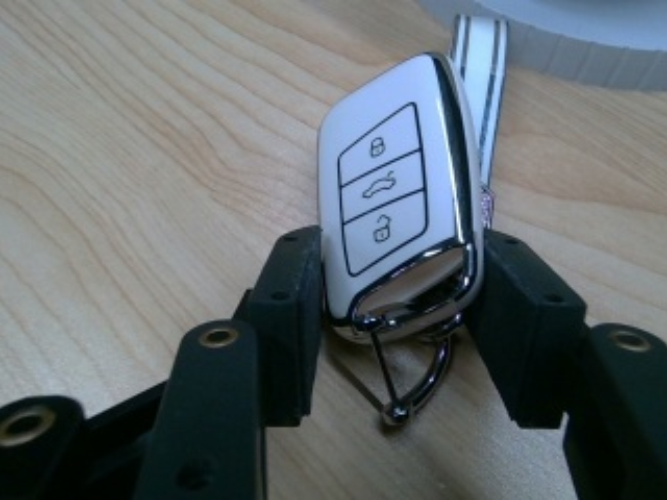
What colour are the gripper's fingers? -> Black
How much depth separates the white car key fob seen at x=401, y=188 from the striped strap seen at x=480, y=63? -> The striped strap seen at x=480, y=63 is 0.038 metres farther back.
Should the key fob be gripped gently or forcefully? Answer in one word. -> Gently
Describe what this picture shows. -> A black two-fingered gripper is around a white car key fob with shiny metal trim and a strap, on a wood-grain surface.
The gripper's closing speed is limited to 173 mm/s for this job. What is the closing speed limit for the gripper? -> 173 mm/s
